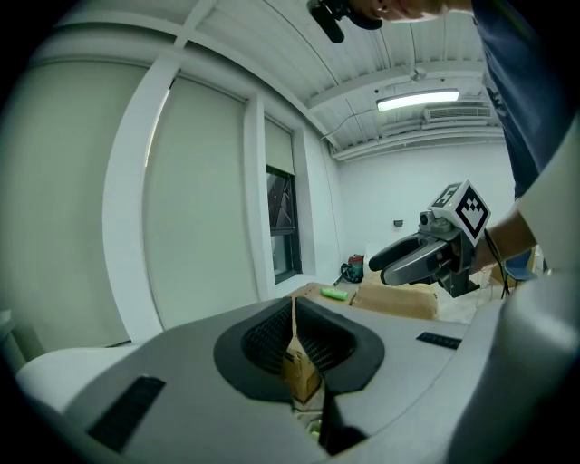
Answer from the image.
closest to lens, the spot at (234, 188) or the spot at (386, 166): the spot at (234, 188)
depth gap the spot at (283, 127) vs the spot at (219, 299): 714 millimetres
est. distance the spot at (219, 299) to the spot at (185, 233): 550 millimetres
